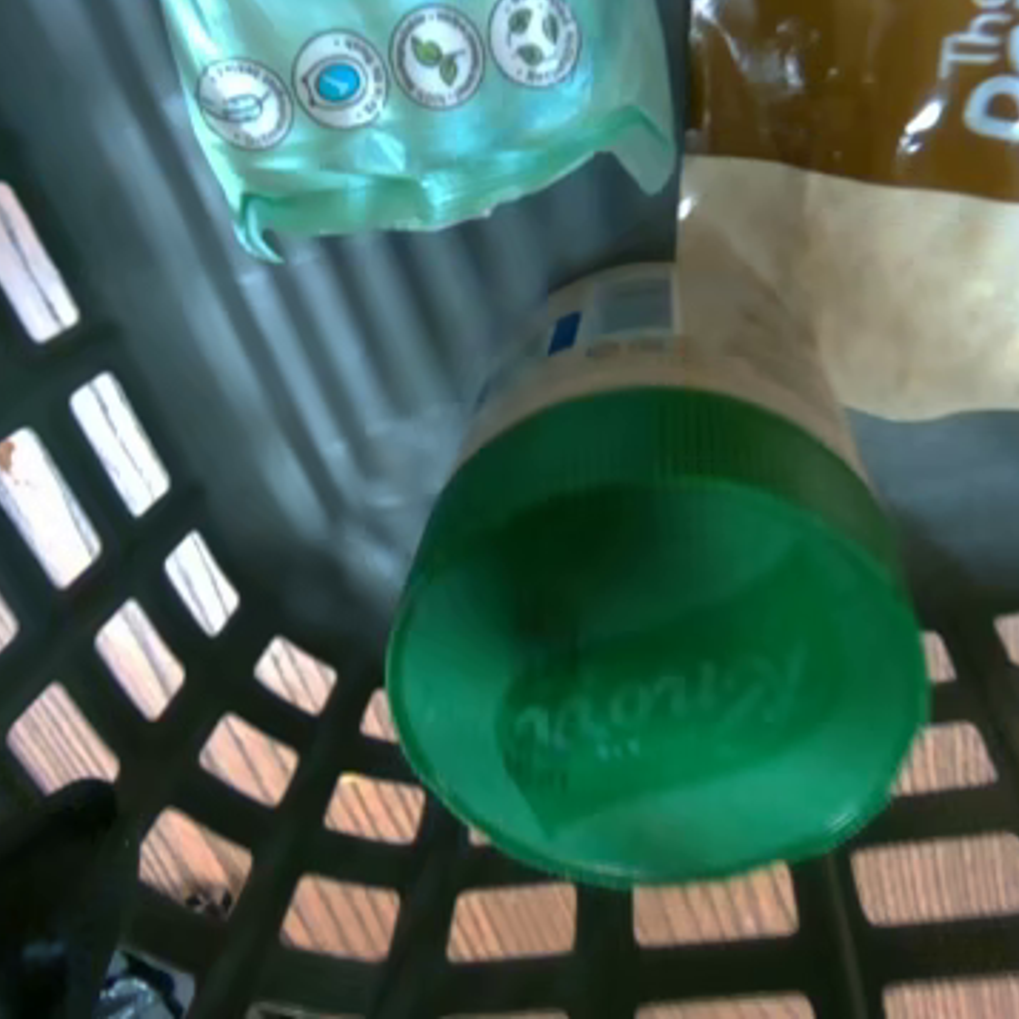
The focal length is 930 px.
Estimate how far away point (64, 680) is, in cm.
15.2
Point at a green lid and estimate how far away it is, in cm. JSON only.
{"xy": [657, 677], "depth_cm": 11.0}
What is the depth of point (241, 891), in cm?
16.1
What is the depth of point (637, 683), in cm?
11.1
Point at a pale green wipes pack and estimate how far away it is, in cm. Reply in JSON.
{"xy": [398, 107], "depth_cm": 14.3}
